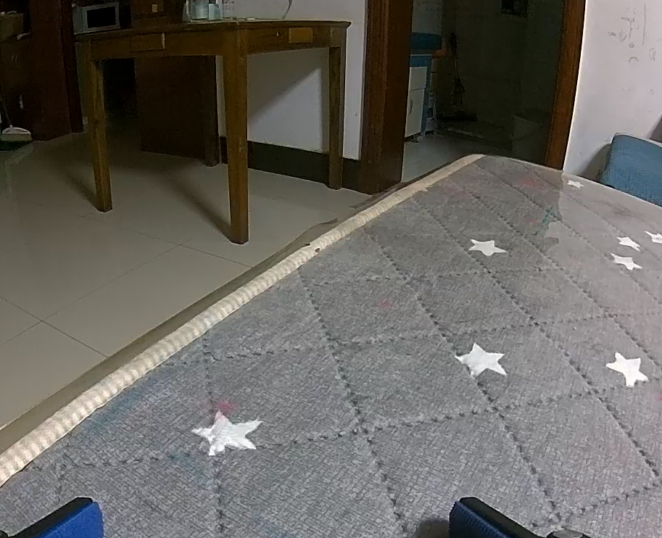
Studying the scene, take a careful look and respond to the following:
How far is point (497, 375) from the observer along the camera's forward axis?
22.1 cm

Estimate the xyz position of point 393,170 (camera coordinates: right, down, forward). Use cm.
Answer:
(30.2, -48.2, 257.0)

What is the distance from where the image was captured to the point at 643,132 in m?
1.740

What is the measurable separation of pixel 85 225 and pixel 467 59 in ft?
10.288

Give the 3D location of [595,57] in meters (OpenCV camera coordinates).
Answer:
(0.990, -0.834, 1.748)

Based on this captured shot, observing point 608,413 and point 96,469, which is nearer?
point 96,469

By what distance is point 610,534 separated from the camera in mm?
147

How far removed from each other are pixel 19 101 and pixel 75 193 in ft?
6.066

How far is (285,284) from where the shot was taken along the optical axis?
0.917 feet

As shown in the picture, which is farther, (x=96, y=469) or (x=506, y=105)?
(x=506, y=105)

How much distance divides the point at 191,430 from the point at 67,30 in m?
4.080

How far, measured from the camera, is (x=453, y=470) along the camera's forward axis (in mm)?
172

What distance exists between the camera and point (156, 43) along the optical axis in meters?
1.719

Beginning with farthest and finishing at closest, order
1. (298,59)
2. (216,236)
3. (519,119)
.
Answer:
(519,119)
(298,59)
(216,236)

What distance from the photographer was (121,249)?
72.29 inches

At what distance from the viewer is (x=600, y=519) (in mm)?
153

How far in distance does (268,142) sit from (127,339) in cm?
153.2

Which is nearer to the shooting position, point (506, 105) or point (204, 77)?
point (204, 77)

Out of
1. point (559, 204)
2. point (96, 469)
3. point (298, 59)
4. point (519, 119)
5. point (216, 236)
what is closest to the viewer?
point (96, 469)

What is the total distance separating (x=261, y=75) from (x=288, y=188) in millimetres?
589

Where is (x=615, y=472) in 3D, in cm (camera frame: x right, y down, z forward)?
(11.0, 7.0, 17.3)

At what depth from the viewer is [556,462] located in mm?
177

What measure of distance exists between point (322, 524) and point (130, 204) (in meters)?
2.295
